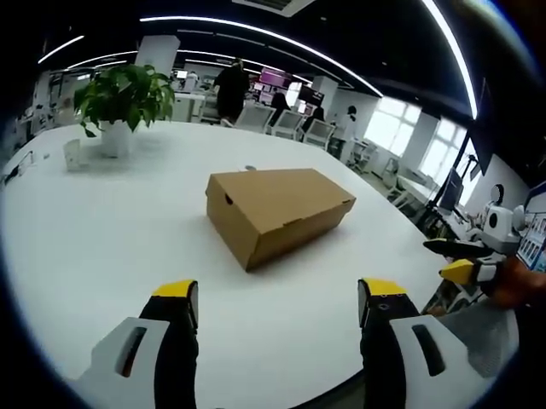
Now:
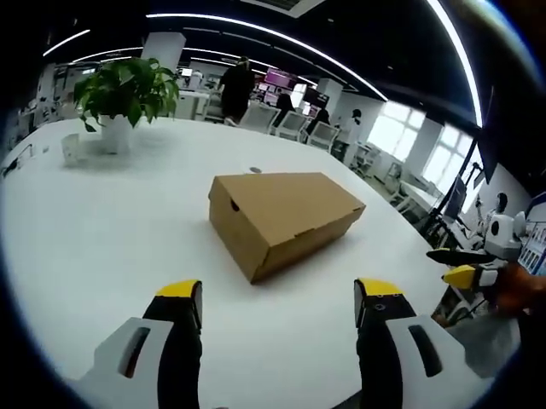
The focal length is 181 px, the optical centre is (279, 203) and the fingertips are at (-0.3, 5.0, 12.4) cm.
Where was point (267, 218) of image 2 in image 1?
[259, 209]
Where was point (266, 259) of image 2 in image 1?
[257, 246]
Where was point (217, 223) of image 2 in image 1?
[214, 217]
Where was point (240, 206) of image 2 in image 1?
[233, 200]
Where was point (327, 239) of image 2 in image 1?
[320, 230]
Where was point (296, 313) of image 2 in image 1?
[290, 300]
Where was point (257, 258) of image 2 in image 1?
[249, 247]
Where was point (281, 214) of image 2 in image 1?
[272, 206]
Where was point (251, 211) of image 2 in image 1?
[244, 204]
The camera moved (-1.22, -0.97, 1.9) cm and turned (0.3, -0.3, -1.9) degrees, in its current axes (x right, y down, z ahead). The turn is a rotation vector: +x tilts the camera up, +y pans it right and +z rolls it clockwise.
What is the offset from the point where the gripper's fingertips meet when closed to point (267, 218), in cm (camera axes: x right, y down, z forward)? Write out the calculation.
In image 1: (259, 209)
Lens distortion: small
Corrected for the turn = (259, 209) rotated by (-0.3, 0.3, 1.9) degrees = (260, 209)
Disparity in y = 209 - 218 = -9 px, too small to triangulate
Depth: about 23.0 cm
Right of the camera = (x - centre x) * depth / focal length = (267 - 279) * 23.0 / 181 = -1.5 cm
Down from the camera = (y - centre y) * depth / focal length = (218 - 203) * 23.0 / 181 = 1.9 cm
Offset = (right, down, depth) - fingertips = (-1.5, 1.9, 23.0) - (-0.3, 5.0, 12.4) = (-1.2, -3.1, 10.6) cm
Between the fingers? no
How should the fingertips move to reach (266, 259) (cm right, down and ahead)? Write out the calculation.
In image 1: (257, 246)
Lens distortion: small
Corrected for the turn = (257, 246) rotated by (-0.3, 0.3, 1.9) degrees = (257, 246)
Disparity in y = 246 - 259 = -13 px
Pixels from centre = 246 - 203 = 43 px
Depth = (focal length * move down - pixels from centre * move ahead) / disparity = (181 * (-0.97) - 43 * 1.9) / (-13) = (-175.57 - 81.7) / (-13) = -257.27 / (-13) = 19.8 cm
Right of the camera: about -1.5 cm
Down from the camera: about 6.4 cm
Offset = (right, down, depth) - fingertips = (-1.5, 6.4, 19.8) - (-0.3, 5.0, 12.4) = (-1.2, 1.4, 7.4) cm
Between the fingers? no
